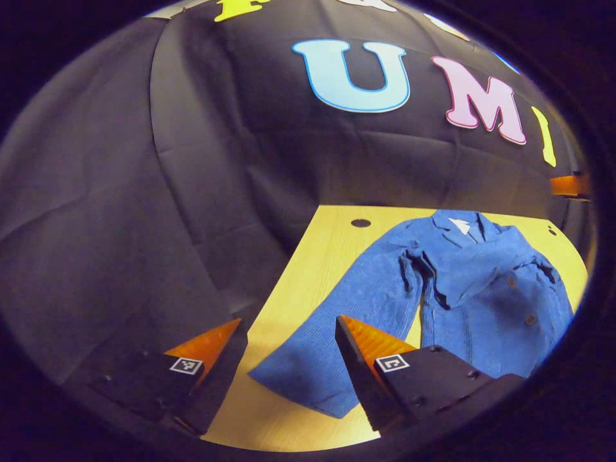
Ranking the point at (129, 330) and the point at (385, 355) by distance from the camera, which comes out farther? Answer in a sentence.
Comparing the point at (385, 355) and the point at (129, 330), the more distant object is the point at (129, 330).
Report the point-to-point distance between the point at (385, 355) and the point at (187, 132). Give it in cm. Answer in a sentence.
The distance separating the point at (385, 355) and the point at (187, 132) is roughly 67.6 cm.
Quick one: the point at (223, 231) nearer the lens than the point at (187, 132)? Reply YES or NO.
NO
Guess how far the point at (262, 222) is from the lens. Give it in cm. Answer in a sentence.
The point at (262, 222) sits 72.0 cm from the camera.
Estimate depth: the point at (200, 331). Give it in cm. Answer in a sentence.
From the lens, the point at (200, 331) is about 56.1 cm away.
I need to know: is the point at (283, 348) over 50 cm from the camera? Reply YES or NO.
NO
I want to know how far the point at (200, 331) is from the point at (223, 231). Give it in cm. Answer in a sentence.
The point at (200, 331) and the point at (223, 231) are 41.3 cm apart.
